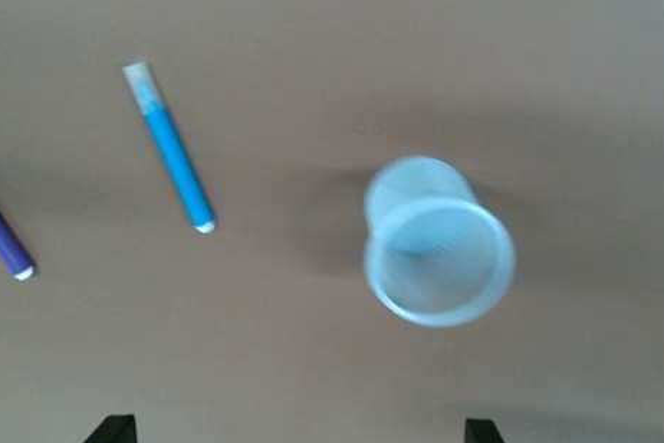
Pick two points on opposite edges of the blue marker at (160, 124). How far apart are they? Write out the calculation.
Actual size ≈ 13.3 cm
Endpoints: (133, 64), (209, 231)
Size in pixels = √((209 - 133)² + (231 - 64)²) = 183 px
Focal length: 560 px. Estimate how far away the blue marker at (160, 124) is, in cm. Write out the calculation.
Depth = focal length × actual size / size in pixels = 560 × 13.3 / 183 = 40.7 cm
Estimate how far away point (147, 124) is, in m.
0.41
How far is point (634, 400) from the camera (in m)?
0.52
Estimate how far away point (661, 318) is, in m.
0.48
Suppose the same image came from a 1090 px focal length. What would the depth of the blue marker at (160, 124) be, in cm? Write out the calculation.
Depth = focal length × actual size / size in pixels = 1090 × 13.3 / 183 = 79.2 cm
